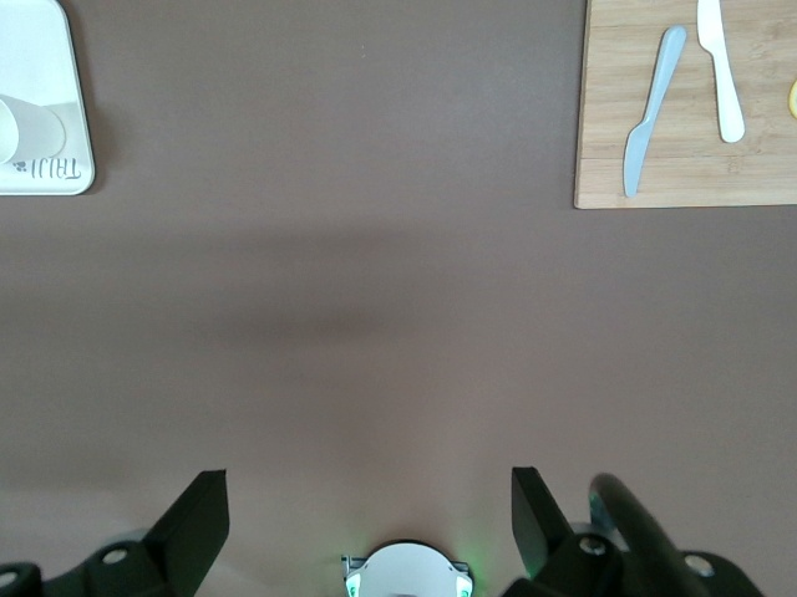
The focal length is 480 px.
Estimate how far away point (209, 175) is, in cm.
57.1
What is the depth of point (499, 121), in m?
0.537
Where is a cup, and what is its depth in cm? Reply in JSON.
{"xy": [31, 131], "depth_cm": 50.7}
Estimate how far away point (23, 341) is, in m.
0.644
